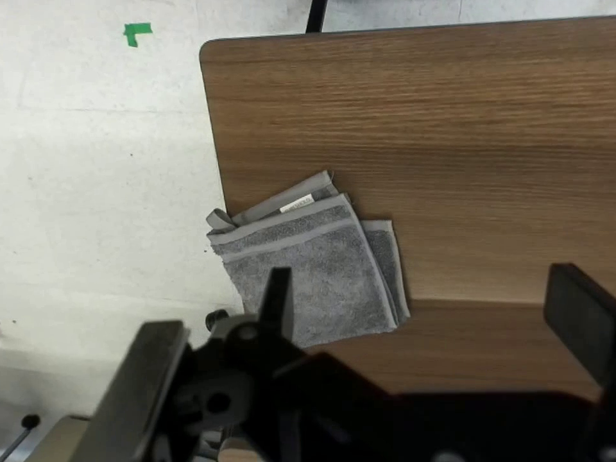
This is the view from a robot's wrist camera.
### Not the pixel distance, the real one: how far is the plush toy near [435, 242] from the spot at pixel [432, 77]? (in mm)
I can't see the plush toy here.

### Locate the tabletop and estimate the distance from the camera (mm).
[509, 161], 414 millimeters

